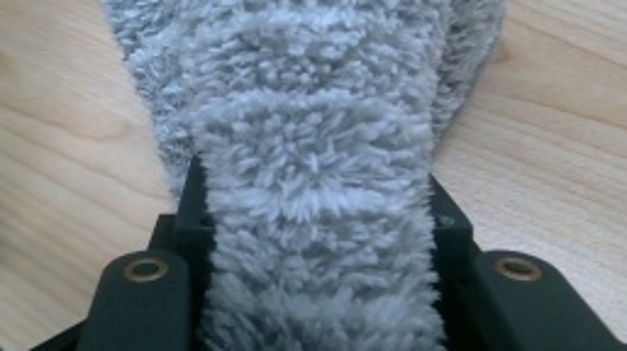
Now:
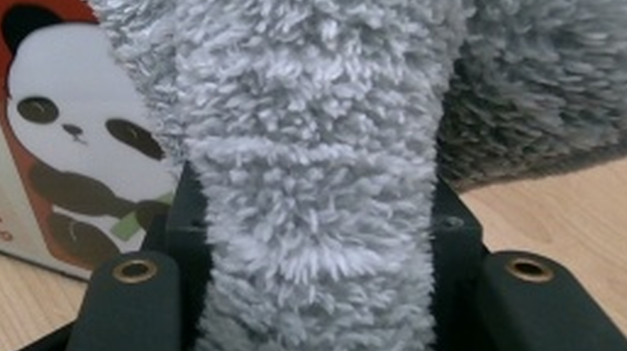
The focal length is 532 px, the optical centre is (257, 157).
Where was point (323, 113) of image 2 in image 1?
moved
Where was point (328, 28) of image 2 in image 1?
moved
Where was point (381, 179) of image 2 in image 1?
moved
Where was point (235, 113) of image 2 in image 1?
moved
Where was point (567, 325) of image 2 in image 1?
on the gripper
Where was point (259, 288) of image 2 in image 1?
moved
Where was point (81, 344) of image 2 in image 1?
on the gripper
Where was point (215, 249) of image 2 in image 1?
moved
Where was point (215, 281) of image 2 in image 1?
moved
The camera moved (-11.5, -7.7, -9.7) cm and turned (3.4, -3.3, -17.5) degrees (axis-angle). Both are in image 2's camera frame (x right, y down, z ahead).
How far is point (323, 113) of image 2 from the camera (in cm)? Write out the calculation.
Same point in image 1: it moved, so can't triangulate
Depth by eye ≈ 6.7 cm
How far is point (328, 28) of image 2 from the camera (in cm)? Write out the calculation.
Same point in image 1: it moved, so can't triangulate
Depth by eye ≈ 6.6 cm
